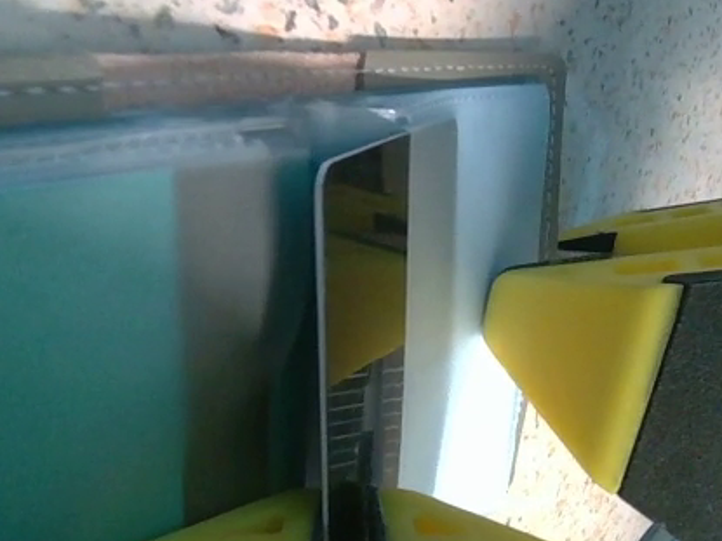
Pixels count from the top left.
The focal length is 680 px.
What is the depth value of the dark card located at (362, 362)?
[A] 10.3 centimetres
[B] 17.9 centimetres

A

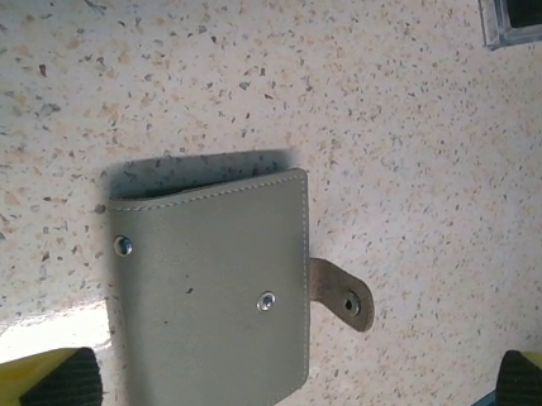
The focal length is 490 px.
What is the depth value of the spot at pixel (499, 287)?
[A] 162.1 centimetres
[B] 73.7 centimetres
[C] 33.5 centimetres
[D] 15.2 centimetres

C

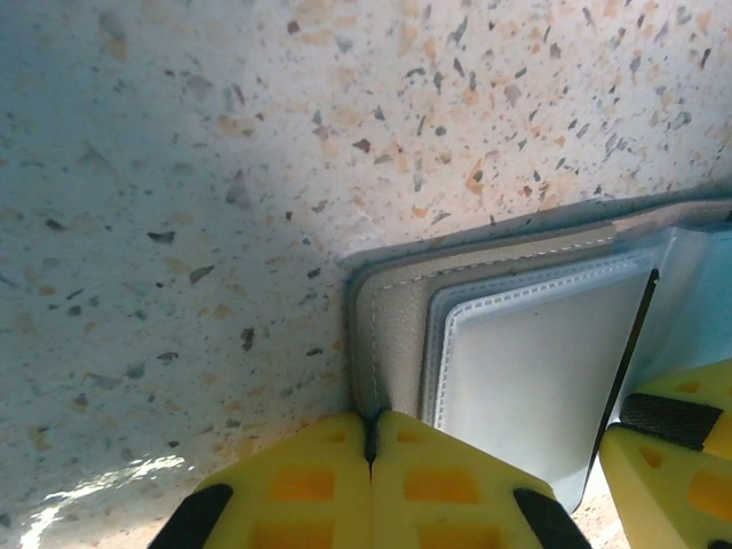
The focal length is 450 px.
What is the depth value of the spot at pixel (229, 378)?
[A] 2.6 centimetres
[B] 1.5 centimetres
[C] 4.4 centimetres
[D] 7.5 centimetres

D

